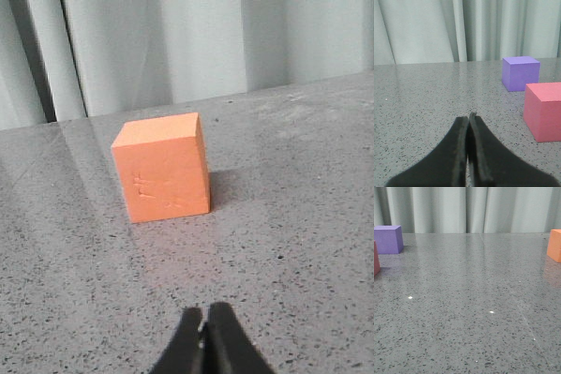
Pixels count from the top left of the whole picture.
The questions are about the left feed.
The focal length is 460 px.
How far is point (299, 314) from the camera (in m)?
0.231
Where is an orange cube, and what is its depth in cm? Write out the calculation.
Position in the image: (164, 167)
Edges: (154, 118), (168, 218)
Apparent size = √((168 − 154)² + (218 − 118)²) = 101 px
Actual size ≈ 7.8 cm
Depth = focal length × actual size / apparent size = 460 × 7.8 / 101 = 35.5 cm
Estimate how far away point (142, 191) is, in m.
0.333
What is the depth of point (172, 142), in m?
0.313
